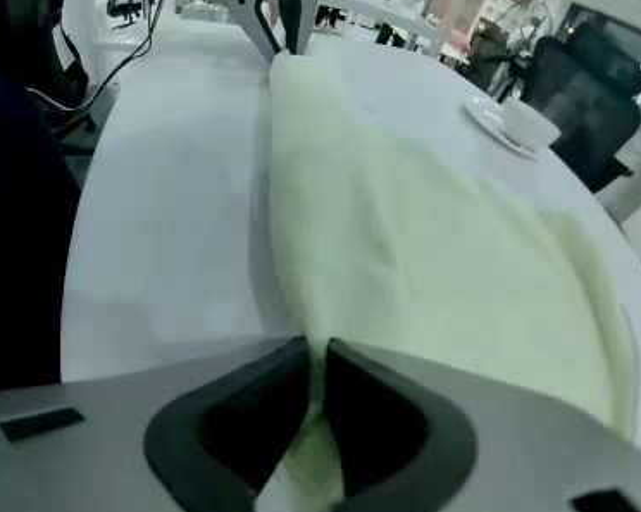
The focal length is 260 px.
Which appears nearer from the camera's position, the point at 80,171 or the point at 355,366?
the point at 355,366

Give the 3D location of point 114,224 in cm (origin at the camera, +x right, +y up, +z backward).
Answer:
(-12.4, 1.5, -13.1)

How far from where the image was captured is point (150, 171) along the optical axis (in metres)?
0.16

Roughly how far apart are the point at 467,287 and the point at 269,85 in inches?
10.79

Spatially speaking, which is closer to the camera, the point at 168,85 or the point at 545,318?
the point at 545,318

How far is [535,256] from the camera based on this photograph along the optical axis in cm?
20.1

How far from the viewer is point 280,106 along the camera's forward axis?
0.22 metres

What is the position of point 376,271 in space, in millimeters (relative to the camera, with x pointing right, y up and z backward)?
(31, -9, -143)

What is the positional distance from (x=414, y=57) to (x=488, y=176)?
0.40 metres

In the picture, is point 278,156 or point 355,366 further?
point 278,156

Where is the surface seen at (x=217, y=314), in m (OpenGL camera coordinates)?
(-0.051, -0.030, -0.126)

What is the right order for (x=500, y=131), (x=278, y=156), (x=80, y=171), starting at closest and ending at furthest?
(x=278, y=156)
(x=500, y=131)
(x=80, y=171)

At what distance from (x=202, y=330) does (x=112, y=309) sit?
48mm

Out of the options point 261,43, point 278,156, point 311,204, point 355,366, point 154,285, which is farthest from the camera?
point 261,43

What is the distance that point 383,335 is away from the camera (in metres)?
0.13

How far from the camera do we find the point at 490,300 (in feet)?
0.54

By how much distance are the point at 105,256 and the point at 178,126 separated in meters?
0.12

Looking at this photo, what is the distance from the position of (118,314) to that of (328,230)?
0.12 meters

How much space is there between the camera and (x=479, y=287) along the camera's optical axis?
16.7 cm

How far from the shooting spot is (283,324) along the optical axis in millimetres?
131

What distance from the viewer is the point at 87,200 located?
0.13 m

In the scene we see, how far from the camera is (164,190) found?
0.15 meters

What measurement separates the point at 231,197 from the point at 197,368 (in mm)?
104
